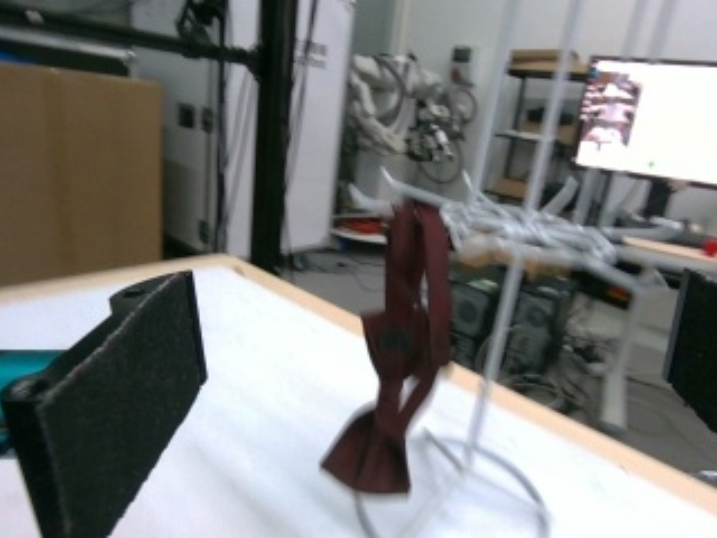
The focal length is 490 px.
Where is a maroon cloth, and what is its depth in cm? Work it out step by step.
Position in the image: (417, 236)
Edge pixels: (364, 492), (438, 215)
Size in pixels = sqrt((438 - 364)^2 + (492 - 215)^2) = 287 px
Real size: about 16.3 cm
Depth = focal length * real size / size in pixels = 490 * 16.3 / 287 = 27.8 cm
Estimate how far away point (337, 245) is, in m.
3.272
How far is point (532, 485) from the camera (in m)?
0.365
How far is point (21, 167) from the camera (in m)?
1.658
